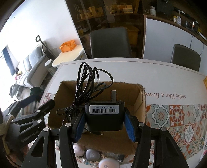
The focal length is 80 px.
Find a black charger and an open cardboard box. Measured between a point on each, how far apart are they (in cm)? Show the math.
Black charger: at (104, 116), depth: about 9.6 cm
Open cardboard box: at (141, 102), depth: about 16.9 cm
Offset across the image: about 8.5 cm
Depth offset = 16.9 - 9.6 = 7.3 cm
Distance = sqrt(offset across the image^2 + depth offset^2) = sqrt(8.5^2 + 7.3^2) = 11.2 cm
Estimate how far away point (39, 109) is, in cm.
9.9
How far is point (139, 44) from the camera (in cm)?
90.7
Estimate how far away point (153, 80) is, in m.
0.345
